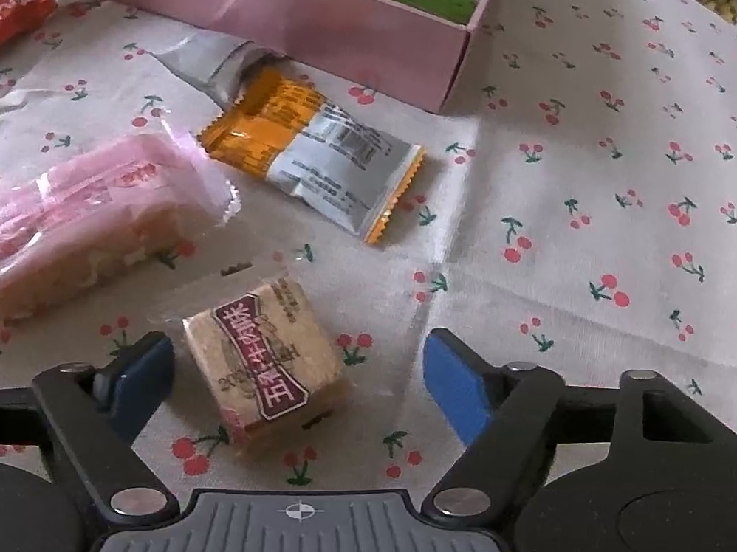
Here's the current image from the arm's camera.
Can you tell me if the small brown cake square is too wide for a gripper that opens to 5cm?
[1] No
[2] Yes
1

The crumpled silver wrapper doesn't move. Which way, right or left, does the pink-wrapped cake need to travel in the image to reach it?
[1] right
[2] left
1

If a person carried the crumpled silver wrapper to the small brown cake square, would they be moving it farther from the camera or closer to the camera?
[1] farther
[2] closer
2

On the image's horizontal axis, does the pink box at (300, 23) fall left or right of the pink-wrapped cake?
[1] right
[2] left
1

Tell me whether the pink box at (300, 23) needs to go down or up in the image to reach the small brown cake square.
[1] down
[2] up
1

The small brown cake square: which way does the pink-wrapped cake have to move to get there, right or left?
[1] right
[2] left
1

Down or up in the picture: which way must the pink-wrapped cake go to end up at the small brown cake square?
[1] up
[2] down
2

